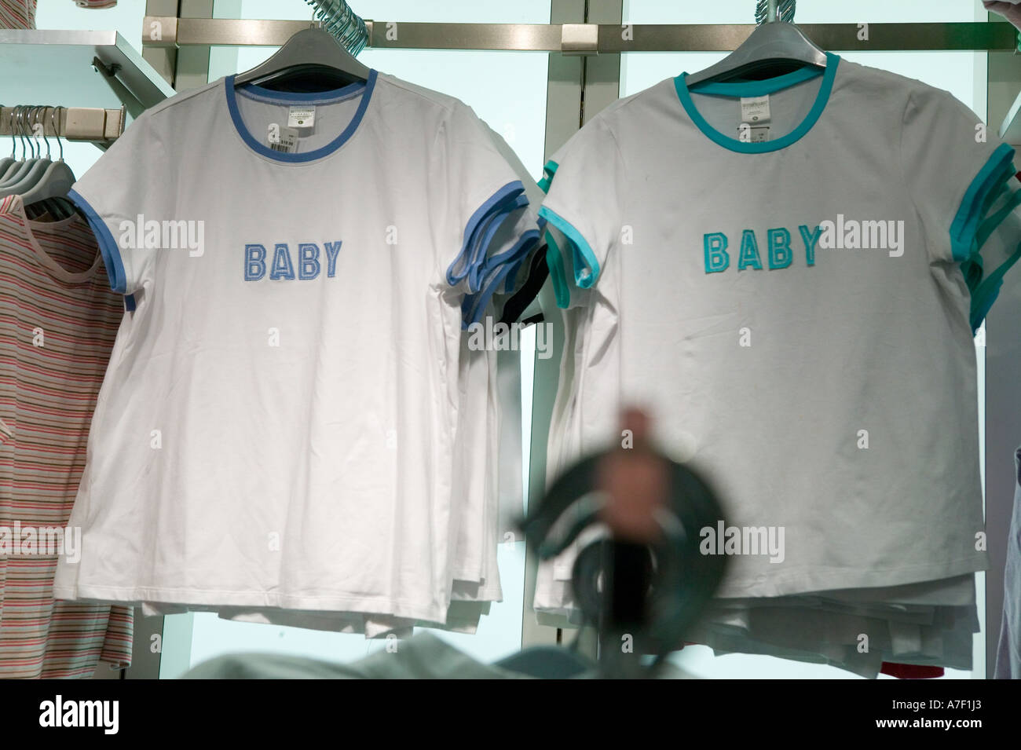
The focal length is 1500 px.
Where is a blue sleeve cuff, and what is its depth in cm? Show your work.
Pixel: (481, 239)
Edges: (453, 286), (516, 180)
Span in the image = sqrt((516 - 453)**2 + (286 - 180)**2) = 123 px
Real span ~ 13.8 cm
Distance = focal length * real span / span in the image = 1500 * 13.8 / 123 = 168.3 cm
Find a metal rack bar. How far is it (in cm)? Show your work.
Pixel: (572, 34)
Edges: (143, 40), (1013, 40)
Span in the image = 1013 - 143 = 870 px
Real span ~ 113.9 cm
Distance = focal length * real span / span in the image = 1500 * 113.9 / 870 = 196.4 cm
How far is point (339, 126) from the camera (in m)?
1.784
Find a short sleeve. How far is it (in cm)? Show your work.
Pixel: (476, 202)
Edges: (466, 106), (484, 290)
Span in the image = sqrt((484 - 466)**2 + (290 - 106)**2) = 185 px
Real span ~ 20.9 cm
Distance = focal length * real span / span in the image = 1500 * 20.9 / 185 = 169.5 cm
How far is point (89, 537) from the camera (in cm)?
170.5
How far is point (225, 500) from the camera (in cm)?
168.1
